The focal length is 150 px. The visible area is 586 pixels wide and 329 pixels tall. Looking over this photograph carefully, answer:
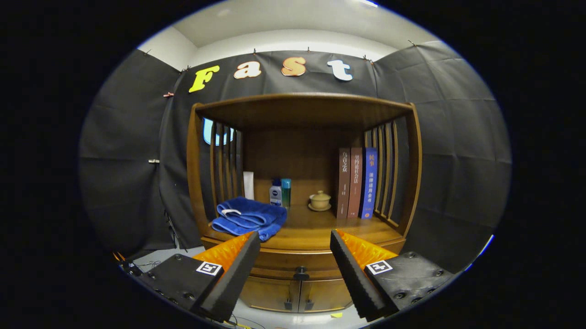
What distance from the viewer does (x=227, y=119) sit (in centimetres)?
40.1

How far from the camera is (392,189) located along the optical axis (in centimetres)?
36.2

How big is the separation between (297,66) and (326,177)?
107.1 cm

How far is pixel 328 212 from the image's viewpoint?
1.713ft

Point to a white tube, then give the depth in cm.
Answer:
(249,185), 56.4 cm

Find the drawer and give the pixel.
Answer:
(298, 261)

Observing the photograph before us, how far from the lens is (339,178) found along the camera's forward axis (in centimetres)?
45.6

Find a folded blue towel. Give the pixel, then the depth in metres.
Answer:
[247, 218], 0.358 metres

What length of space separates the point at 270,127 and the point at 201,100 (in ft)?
2.954

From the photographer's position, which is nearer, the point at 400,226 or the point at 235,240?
the point at 235,240

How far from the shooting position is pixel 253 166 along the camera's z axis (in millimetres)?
642

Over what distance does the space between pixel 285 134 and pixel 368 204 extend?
1.492 feet

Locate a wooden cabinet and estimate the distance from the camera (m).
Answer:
(302, 183), 0.631 m

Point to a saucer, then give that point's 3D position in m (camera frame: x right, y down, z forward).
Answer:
[326,209], at (0.110, 0.163, 0.530)

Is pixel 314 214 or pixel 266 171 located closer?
pixel 314 214

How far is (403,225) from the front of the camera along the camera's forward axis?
11.26 inches

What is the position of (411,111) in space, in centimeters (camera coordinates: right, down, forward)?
(28.1, -16.7, 25.5)

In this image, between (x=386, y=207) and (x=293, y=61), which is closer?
(x=386, y=207)

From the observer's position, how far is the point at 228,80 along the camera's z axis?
93.0 cm

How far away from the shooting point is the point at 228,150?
475 mm

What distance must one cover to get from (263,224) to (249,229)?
4.0 cm

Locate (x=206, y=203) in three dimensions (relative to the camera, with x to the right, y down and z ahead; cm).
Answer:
(-65.4, 27.6, 93.2)

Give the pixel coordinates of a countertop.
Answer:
(316, 230)
